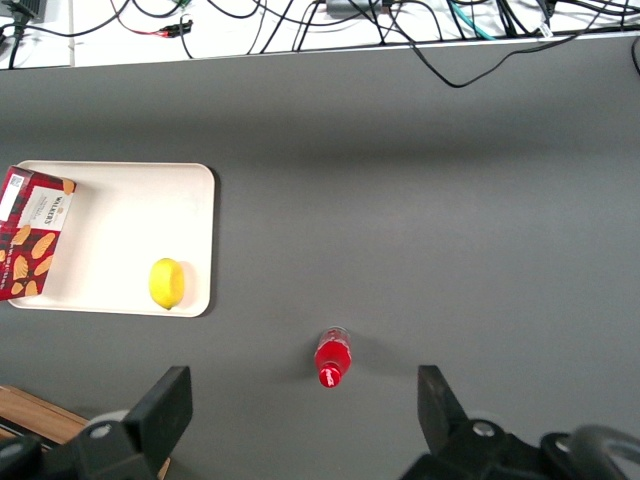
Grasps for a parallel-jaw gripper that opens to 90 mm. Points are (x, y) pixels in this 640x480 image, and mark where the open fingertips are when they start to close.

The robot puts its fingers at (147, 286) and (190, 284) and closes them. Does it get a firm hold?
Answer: Yes

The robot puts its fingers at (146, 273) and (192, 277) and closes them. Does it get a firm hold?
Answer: Yes

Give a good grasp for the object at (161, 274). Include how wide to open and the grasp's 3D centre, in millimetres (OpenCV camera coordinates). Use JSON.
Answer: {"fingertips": [[146, 278], [192, 287]], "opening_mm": 83, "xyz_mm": [-266, 72, 657]}

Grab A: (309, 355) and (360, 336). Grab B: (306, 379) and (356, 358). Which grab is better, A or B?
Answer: B

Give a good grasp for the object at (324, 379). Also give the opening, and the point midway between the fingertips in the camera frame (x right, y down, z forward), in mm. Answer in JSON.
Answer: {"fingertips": [[316, 345], [349, 390]], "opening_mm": 72, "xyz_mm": [11, 167, 503]}

